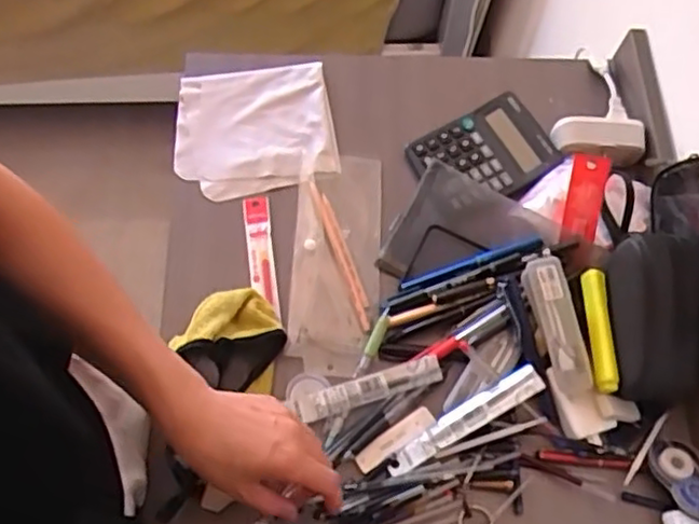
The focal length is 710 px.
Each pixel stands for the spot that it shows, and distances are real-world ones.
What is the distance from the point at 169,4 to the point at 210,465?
109.1 centimetres

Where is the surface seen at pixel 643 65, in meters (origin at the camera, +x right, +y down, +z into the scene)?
(0.319, -0.213, 0.767)

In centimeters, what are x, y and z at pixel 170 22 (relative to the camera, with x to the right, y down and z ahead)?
(-35.2, -47.4, 139.6)

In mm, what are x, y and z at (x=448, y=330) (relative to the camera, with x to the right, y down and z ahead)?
(91, 63, 655)

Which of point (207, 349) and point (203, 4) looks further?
point (203, 4)

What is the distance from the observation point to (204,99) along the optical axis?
76.6 centimetres

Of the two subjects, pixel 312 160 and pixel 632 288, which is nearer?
pixel 632 288

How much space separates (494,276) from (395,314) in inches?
3.85

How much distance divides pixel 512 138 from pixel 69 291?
47.4 cm

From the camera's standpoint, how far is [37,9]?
55.89 inches

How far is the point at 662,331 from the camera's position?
0.571 meters

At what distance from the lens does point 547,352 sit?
0.632 metres

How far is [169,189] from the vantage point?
1.577 m

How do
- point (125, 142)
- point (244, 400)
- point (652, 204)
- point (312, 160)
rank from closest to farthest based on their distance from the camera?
point (244, 400) → point (652, 204) → point (312, 160) → point (125, 142)

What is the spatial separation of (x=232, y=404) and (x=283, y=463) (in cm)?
5.7

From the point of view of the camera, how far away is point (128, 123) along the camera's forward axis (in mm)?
1534

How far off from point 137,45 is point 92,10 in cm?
10.6

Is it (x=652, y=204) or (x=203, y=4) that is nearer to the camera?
(x=652, y=204)

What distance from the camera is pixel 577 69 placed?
2.627ft

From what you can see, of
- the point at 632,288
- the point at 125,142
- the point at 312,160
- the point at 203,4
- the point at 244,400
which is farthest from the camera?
the point at 125,142

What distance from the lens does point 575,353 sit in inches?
23.95

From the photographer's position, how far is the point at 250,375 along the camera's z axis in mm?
627

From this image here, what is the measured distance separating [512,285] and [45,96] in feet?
4.052
